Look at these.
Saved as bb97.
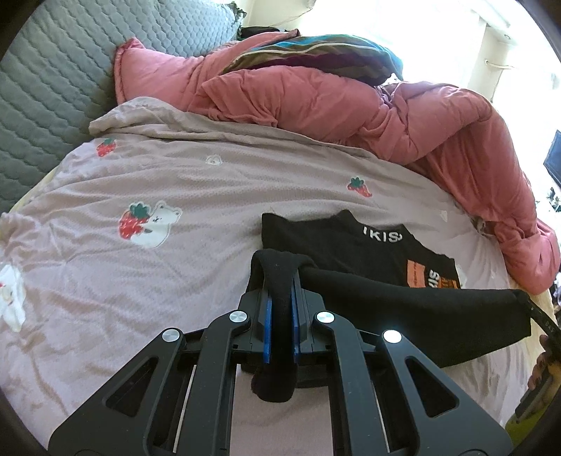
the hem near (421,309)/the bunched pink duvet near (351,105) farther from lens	The bunched pink duvet.
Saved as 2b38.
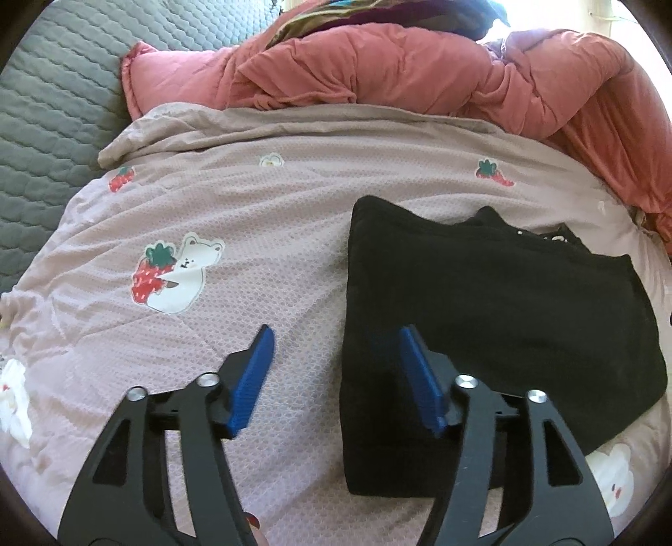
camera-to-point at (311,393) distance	144 mm.
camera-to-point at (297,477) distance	105 mm.
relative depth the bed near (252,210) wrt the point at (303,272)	35 mm.
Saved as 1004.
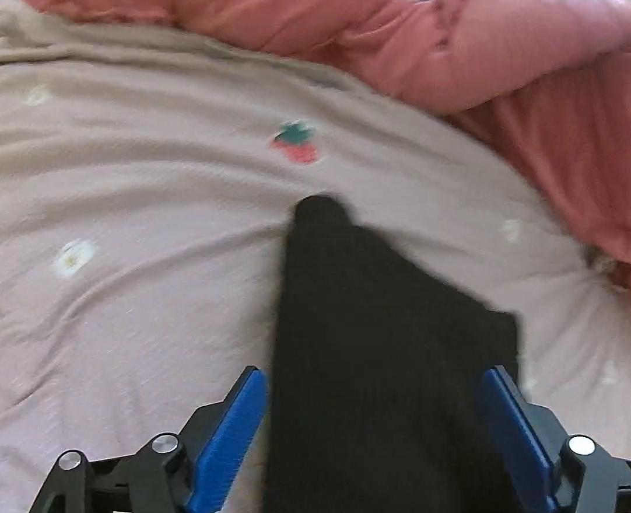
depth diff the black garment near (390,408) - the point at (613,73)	-112 mm.
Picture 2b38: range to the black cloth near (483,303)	153 mm.
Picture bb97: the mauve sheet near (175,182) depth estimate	331 mm.
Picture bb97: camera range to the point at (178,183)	332 mm.
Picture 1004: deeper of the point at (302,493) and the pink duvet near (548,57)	The pink duvet near (548,57).
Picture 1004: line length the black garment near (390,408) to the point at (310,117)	322 mm.
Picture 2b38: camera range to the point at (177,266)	203 mm.
